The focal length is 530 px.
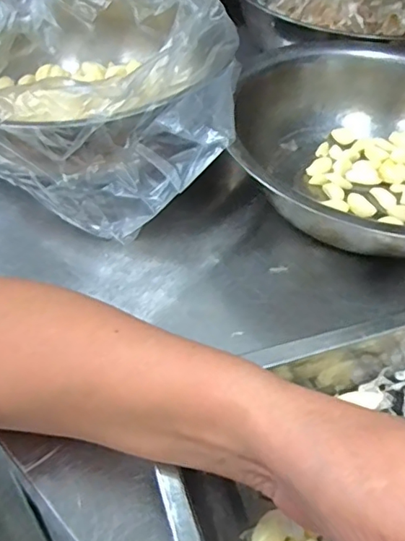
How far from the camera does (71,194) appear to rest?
0.426 meters

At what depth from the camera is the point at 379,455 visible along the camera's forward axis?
19.3cm

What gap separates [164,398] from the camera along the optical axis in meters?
0.244

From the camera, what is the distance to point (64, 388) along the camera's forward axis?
0.865ft

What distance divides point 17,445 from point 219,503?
124 millimetres

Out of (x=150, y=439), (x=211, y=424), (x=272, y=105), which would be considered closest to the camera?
(x=211, y=424)

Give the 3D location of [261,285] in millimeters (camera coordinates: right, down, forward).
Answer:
(46, 11, 423)

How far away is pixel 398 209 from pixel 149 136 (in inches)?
9.09

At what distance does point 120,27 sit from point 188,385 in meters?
0.472

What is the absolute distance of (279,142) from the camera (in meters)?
0.530

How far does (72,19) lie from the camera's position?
558 millimetres

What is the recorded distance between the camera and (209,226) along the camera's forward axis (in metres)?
0.465

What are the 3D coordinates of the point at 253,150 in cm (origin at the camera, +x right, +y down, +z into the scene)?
(5.0, -11.8, 51.5)

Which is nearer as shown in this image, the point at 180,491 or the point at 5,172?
the point at 180,491

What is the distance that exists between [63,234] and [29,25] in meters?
0.245

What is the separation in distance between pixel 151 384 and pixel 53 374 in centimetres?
5.5

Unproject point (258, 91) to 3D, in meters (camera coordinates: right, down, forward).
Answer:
(0.054, -0.172, 0.498)

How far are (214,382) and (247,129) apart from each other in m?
0.328

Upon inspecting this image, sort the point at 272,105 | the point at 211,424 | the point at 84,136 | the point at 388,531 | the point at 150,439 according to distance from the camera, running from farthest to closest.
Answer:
the point at 272,105 → the point at 84,136 → the point at 150,439 → the point at 211,424 → the point at 388,531

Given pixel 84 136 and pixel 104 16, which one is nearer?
pixel 84 136

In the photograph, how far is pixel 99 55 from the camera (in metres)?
0.584

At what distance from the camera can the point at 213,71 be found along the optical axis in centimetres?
43.8

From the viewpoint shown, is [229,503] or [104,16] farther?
[104,16]
